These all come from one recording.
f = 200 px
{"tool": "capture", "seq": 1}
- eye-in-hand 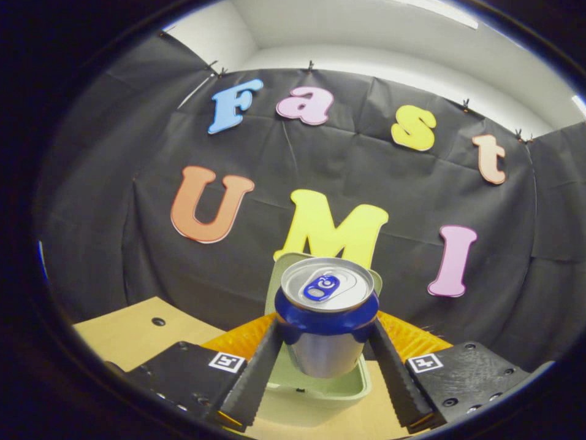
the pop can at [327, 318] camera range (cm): 9
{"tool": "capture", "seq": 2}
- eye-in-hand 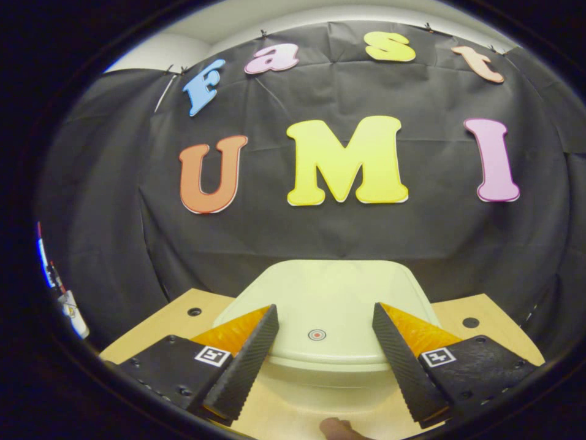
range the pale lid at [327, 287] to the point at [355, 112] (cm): 55
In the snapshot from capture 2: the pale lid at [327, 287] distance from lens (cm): 21
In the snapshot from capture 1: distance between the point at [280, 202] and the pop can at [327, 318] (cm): 60
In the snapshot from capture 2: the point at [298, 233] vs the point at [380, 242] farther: point at [298, 233]
